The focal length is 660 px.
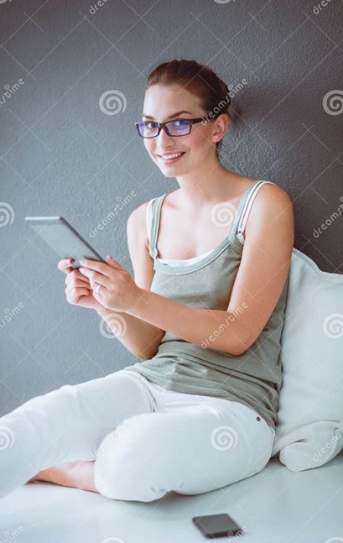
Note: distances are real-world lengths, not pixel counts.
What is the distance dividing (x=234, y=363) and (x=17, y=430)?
0.59 meters

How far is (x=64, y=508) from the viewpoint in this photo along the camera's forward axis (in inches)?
57.4

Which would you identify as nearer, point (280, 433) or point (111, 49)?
point (280, 433)

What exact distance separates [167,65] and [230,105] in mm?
276

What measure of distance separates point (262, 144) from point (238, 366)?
2.31ft

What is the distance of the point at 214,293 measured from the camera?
1.73m

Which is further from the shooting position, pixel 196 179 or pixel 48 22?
pixel 48 22

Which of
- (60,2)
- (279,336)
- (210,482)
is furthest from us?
(60,2)

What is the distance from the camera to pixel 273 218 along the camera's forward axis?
1.68 meters

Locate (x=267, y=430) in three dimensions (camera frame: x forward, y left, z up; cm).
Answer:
(165, -24, -40)

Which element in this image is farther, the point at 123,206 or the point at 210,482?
the point at 123,206

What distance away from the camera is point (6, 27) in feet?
7.27

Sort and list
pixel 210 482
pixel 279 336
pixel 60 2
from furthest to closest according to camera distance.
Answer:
pixel 60 2
pixel 279 336
pixel 210 482

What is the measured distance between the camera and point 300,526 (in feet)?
4.36

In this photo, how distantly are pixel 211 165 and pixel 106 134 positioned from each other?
0.49 m

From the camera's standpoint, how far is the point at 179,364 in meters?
1.72

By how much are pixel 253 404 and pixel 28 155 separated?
3.79 ft

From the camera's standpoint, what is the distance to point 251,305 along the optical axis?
64.2 inches

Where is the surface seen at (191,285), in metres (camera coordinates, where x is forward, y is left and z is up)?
(1.77, -0.05, -0.04)

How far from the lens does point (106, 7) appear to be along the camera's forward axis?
2121 millimetres

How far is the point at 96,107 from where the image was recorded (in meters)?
2.17

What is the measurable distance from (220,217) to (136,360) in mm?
626

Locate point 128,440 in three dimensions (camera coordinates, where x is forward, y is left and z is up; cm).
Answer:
(144, 9, -37)
